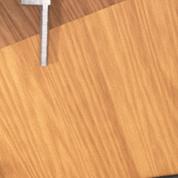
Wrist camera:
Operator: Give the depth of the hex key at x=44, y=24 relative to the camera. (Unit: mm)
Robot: Approximately 357 millimeters.
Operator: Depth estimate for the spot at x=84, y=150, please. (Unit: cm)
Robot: About 43.2 centimeters.
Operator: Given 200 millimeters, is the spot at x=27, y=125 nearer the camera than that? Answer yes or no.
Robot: No
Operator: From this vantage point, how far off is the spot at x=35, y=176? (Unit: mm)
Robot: Somewhere near 437 millimeters.
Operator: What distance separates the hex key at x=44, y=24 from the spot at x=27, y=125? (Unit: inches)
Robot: Somewhere around 4.7 inches.
